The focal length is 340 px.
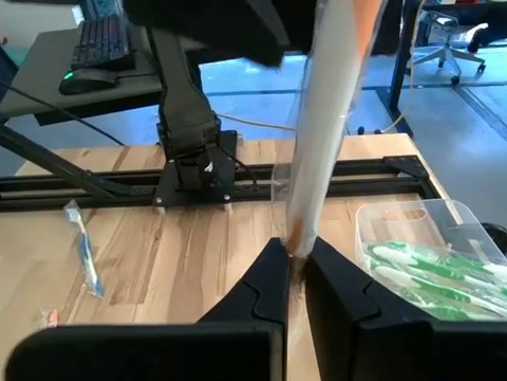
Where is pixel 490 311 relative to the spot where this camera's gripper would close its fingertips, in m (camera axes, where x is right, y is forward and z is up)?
(0.206, 0.197, -0.094)

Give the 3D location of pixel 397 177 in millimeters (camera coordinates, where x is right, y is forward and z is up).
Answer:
(241, 559, 22)

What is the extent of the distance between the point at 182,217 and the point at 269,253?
0.47 meters

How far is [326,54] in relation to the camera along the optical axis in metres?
0.06

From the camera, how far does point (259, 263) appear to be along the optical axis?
0.08 metres

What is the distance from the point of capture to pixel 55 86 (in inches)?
31.52

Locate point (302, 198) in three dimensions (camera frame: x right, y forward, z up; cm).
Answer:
(1.2, 8.1, -0.2)

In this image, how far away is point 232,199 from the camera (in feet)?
1.82

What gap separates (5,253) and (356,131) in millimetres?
2198

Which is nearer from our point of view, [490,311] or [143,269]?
[490,311]

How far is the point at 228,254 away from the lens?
0.48m

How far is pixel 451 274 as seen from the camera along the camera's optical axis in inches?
14.00

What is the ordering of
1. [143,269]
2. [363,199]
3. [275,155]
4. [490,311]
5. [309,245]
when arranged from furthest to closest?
1. [275,155]
2. [363,199]
3. [143,269]
4. [490,311]
5. [309,245]

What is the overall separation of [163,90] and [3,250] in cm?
33.6

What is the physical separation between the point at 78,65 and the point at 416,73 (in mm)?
3065

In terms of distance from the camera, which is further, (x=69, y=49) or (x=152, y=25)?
(x=69, y=49)

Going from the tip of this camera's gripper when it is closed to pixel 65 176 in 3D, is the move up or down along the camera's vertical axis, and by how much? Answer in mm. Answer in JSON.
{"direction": "up", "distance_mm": 40}

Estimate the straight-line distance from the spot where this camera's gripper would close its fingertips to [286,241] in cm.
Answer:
1.9

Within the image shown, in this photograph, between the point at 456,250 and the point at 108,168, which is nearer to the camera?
the point at 456,250

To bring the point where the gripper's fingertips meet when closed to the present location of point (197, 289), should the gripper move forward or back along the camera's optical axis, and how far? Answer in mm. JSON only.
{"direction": "forward", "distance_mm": 330}

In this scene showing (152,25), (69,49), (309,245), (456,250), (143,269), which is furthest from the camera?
(69,49)

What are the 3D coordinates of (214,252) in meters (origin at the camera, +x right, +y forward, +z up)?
(-0.055, 0.485, -0.087)

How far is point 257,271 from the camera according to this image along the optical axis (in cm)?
7.8

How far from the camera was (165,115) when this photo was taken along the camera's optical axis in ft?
1.54

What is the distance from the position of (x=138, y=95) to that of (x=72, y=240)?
0.40 metres

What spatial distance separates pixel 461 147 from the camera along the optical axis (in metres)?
2.15

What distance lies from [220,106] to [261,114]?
38.8cm
